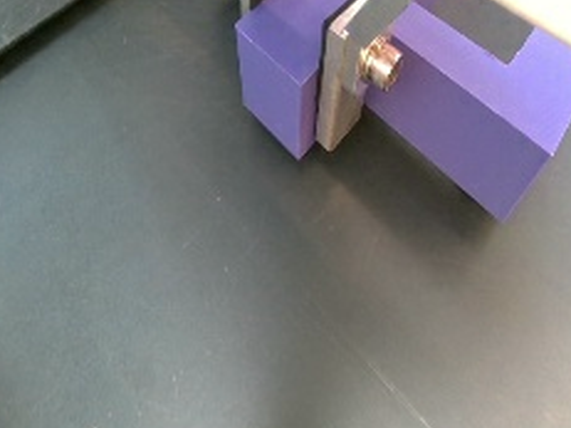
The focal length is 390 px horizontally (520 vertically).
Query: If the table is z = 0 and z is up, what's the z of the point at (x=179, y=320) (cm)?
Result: About 0.0cm
